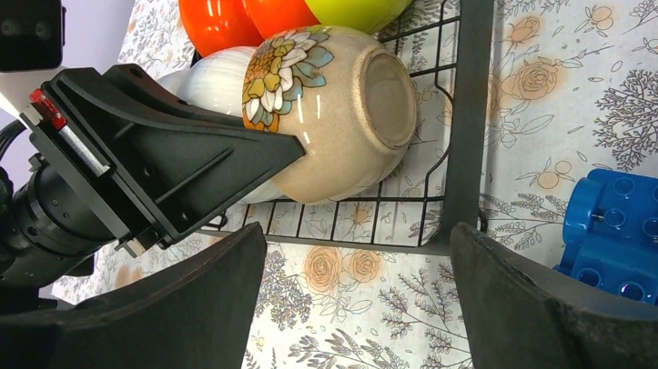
In the pointing direction, the distance still to close between the jaws and the blue toy block is two centimetres.
For the fingertips to be even with the flower-patterned beige bowl at pixel (x=327, y=89), the arm must advance nine centimetres.
The left/right displacement of the blue toy block relative to the tool tip is thirteen centimetres right.
From the hand's current position, the flower-patterned beige bowl at pixel (x=327, y=89) is to the left.
